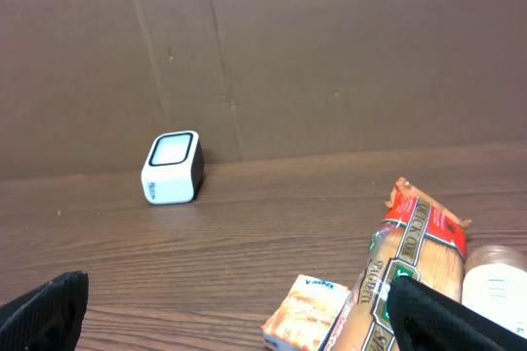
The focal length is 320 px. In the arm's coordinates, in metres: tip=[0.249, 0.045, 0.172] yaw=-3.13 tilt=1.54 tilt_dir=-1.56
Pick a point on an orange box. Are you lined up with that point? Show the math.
Orange box: at (308, 312)
Going straight down, the gripper lands: below the picture
Gap right in the picture ≈ 0.032 m
Gap up in the picture ≈ 0.117 m
Picture right, in the arm's axes = (cos(yaw), sin(yaw)) = (cos(-3.13), sin(-3.13)) = (-1.000, -0.012)
Picture up, in the arm's axes = (-sin(yaw), cos(yaw)) = (0.012, -1.000)
Move = gap right * picture right + gap up * picture up = 0.032 * (-1.000, -0.012) + 0.117 * (0.012, -1.000) = (-0.031, -0.117) m
Target = tip + move = (0.249, 0.045) + (-0.031, -0.117) = (0.218, -0.072) m
Length of the move = sqrt((-0.031)^2 + (-0.117)^2) = 0.121 m
Lined up (within 0.02 m)? 0.121 >= 0.02, so no
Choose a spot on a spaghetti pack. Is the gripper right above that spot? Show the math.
Spaghetti pack: at (417, 263)
Going straight down, the gripper lands: below the picture
Gap right in the picture ≈ 0.134 m
Gap up in the picture ≈ 0.144 m
Picture right, in the arm's axes = (cos(yaw), sin(yaw)) = (cos(-3.13), sin(-3.13)) = (-1.000, -0.012)
Picture up, in the arm's axes = (-sin(yaw), cos(yaw)) = (0.012, -1.000)
Move = gap right * picture right + gap up * picture up = 0.134 * (-1.000, -0.012) + 0.144 * (0.012, -1.000) = (-0.132, -0.146) m
Target = tip + move = (0.249, 0.045) + (-0.132, -0.146) = (0.117, -0.101) m
Length of the move = sqrt((-0.132)^2 + (-0.146)^2) = 0.197 m
Lined up (within 0.02 m)? 0.197 >= 0.02, so no
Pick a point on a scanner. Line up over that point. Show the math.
Scanner: at (171, 169)
Going straight down, the gripper lands: below the picture
Gap right in the picture ≈ -0.137 m
Gap up in the picture ≈ 0.403 m
Picture right, in the arm's axes = (cos(yaw), sin(yaw)) = (cos(-3.13), sin(-3.13)) = (-1.000, -0.012)
Picture up, in the arm's axes = (-sin(yaw), cos(yaw)) = (0.012, -1.000)
Move = gap right * picture right + gap up * picture up = -0.137 * (-1.000, -0.012) + 0.403 * (0.012, -1.000) = (0.142, -0.401) m
Target = tip + move = (0.249, 0.045) + (0.142, -0.401) = (0.391, -0.356) m
Length of the move = sqrt(0.142^2 + (-0.401)^2) = 0.425 m
Lined up to begin with (within 0.02 m)? 0.425 >= 0.02, so no
